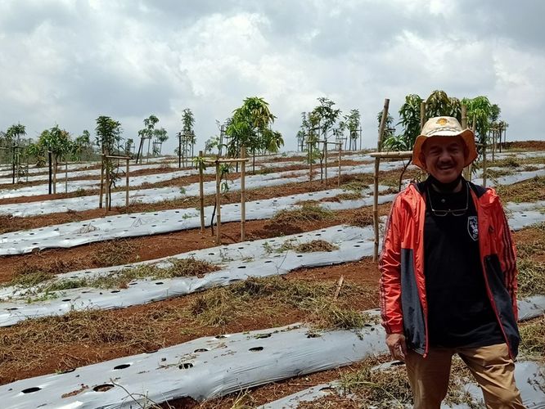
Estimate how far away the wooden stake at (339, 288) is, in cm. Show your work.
Edges: (342, 275), (335, 299)
True size ~ 27.3 cm
Size in the image = sqrt((342 - 335)**2 + (299 - 275)**2) = 25 px
Focal length ~ 440 px
Distance = focal length * true size / size in the image = 440 * 27.3 / 25 = 480.5 cm
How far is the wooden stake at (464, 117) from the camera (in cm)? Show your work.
Edges: (463, 104), (465, 128)
True size ~ 32.3 cm
Size in the image = sqrt((465 - 463)**2 + (128 - 104)**2) = 24 px
Distance = focal length * true size / size in the image = 440 * 32.3 / 24 = 592.2 cm
